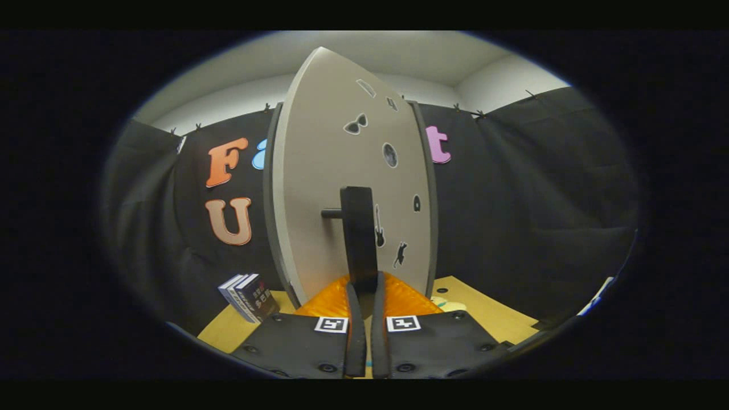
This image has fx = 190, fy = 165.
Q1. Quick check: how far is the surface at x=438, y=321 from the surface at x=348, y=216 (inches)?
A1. 3.5 inches

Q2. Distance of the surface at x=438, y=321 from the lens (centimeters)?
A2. 6.8 centimeters

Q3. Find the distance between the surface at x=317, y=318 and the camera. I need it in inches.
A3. 2.9 inches

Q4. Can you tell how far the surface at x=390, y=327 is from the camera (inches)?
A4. 2.7 inches

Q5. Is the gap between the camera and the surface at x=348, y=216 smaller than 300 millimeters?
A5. yep

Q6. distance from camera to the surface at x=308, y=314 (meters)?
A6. 0.082 meters

